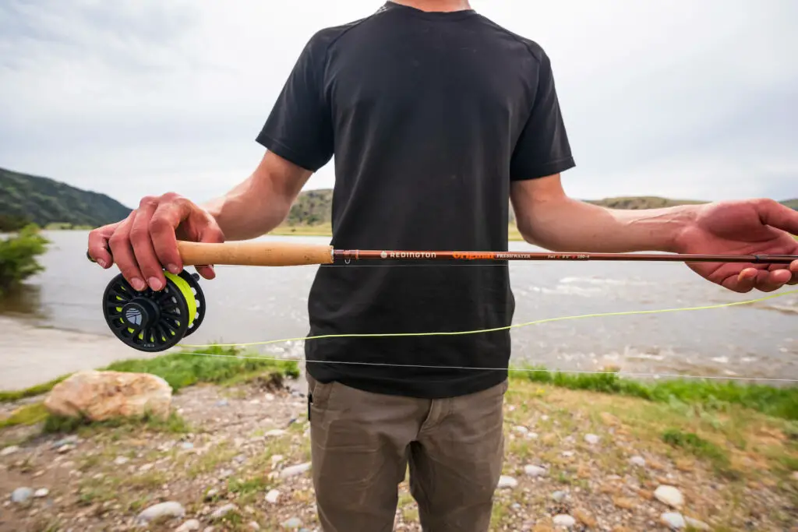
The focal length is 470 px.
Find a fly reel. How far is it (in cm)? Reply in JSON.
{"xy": [154, 311], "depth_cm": 48.9}
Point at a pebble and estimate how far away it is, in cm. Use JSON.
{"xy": [161, 511], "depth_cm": 99.9}
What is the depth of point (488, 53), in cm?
56.4
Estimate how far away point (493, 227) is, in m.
0.581
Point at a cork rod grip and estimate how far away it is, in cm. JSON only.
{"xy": [254, 254], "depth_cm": 52.3}
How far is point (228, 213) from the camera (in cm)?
57.8
